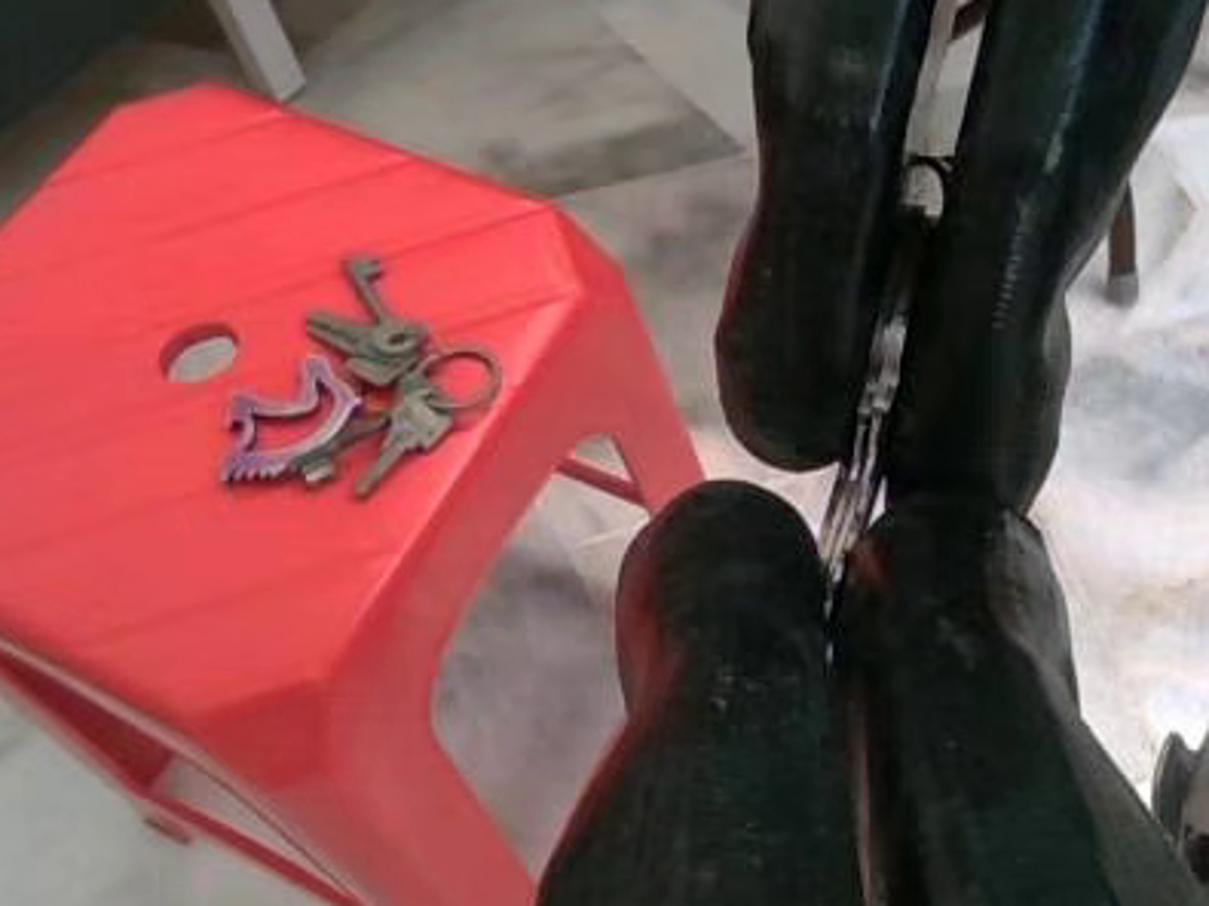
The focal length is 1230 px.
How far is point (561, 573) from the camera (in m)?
0.95
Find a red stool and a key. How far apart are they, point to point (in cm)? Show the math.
Red stool: pixel (237, 644), depth ~ 45.5 cm
Key: pixel (420, 420), depth ~ 47.9 cm
Difference across the image ~ 10.5 cm
Depth difference = 47.9 - 45.5 = 2.4 cm
Distance = sqrt(difference across the image**2 + depth difference**2) = sqrt(10.5**2 + 2.4**2) = 10.8 cm
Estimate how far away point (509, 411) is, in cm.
49.0
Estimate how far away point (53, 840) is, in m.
0.90
